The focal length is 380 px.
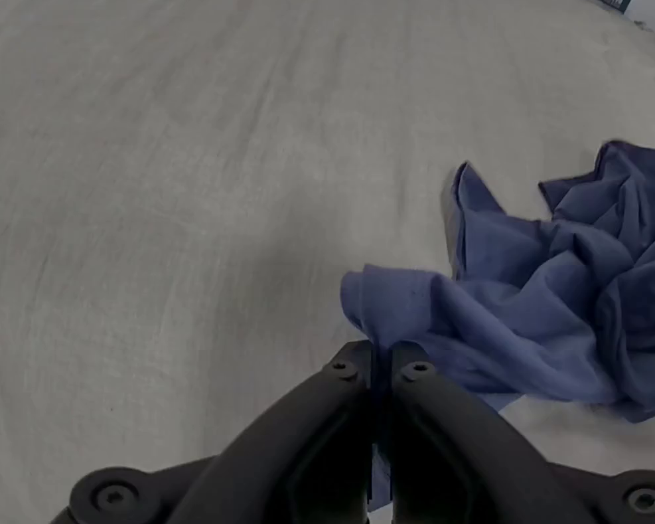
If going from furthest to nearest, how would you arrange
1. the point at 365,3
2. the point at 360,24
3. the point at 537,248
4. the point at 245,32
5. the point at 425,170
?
the point at 365,3
the point at 360,24
the point at 245,32
the point at 425,170
the point at 537,248

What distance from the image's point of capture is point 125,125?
26.6cm

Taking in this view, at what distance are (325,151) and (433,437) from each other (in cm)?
24.4

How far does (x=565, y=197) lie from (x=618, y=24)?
0.823 meters

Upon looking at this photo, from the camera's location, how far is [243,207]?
0.250 meters

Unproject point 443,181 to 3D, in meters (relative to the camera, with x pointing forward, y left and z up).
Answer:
(0.286, -0.093, 0.063)

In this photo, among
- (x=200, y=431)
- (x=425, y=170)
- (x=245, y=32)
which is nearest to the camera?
(x=200, y=431)

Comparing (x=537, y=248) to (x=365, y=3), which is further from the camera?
(x=365, y=3)

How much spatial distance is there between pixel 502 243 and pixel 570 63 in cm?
41.9

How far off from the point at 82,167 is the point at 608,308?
380 millimetres

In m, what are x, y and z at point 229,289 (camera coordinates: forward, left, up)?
(0.226, 0.059, -0.018)

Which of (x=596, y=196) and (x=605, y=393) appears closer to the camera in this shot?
(x=605, y=393)

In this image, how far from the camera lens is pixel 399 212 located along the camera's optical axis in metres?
0.267

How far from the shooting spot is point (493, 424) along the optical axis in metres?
0.070

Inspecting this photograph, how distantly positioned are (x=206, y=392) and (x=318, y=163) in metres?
0.177

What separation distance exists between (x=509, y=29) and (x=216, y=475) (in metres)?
0.618

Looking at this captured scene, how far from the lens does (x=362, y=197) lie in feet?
0.879

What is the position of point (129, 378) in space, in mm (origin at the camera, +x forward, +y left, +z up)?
(194, 112, -70)

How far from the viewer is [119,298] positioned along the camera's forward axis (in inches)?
8.34

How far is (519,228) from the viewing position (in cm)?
24.7

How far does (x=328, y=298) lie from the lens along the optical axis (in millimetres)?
232

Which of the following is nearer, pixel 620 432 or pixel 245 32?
pixel 620 432

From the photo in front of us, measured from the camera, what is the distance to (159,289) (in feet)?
0.717
